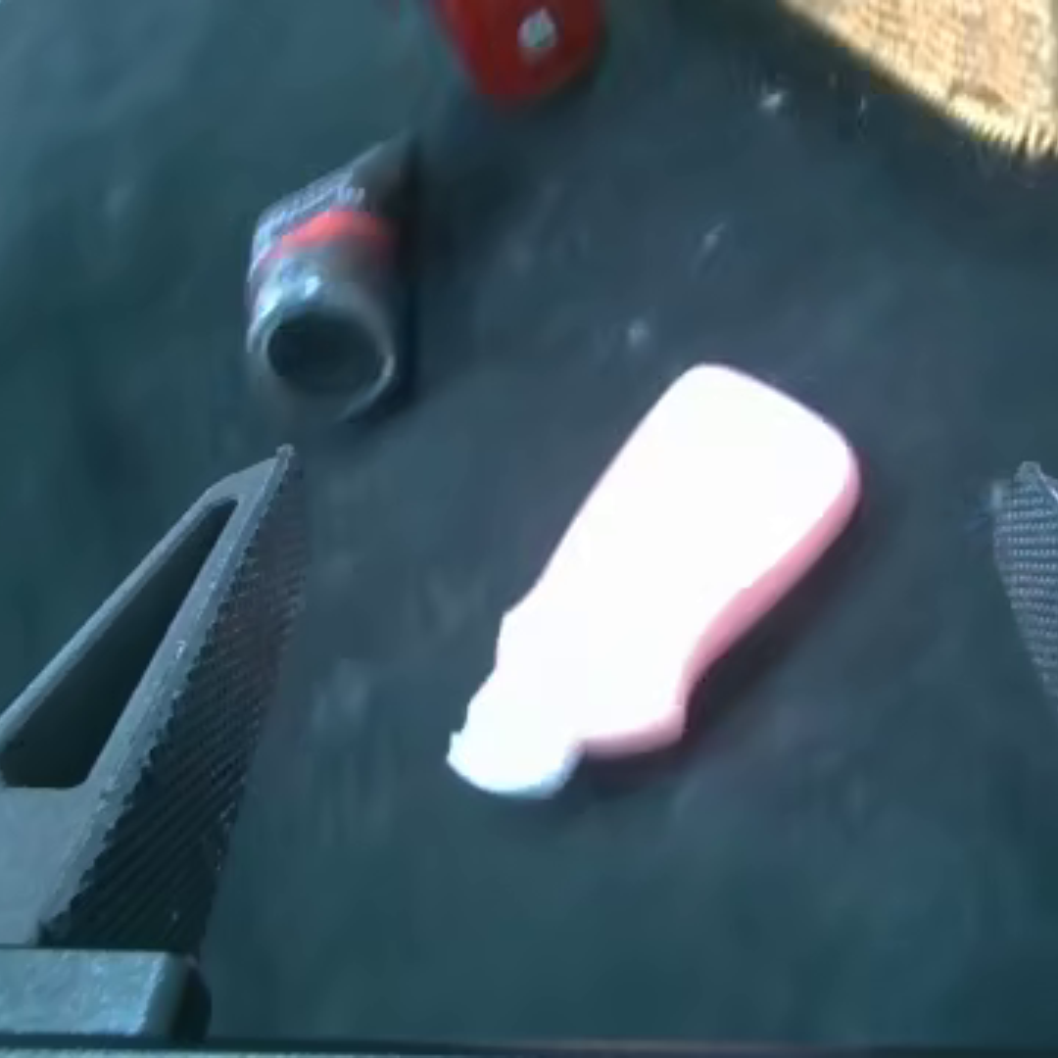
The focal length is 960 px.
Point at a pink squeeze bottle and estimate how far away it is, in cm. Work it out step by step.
Location: (721, 501)
Edges: (496, 791), (797, 404)
Size in the image = √((797 − 496)² + (791 − 404)²) = 490 px
Physical size ≈ 11.8 cm
Depth = focal length × physical size ÷ size in the image = 960 × 11.8 ÷ 490 = 23.1 cm
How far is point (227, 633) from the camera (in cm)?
9.9
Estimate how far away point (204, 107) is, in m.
0.441
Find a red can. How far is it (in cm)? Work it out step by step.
Location: (533, 63)
Edges: (456, 51), (598, 51)
Size in the image = 598 − 456 = 142 px
Physical size ≈ 5.1 cm
Depth = focal length × physical size ÷ size in the image = 960 × 5.1 ÷ 142 = 34.5 cm
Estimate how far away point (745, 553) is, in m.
0.224
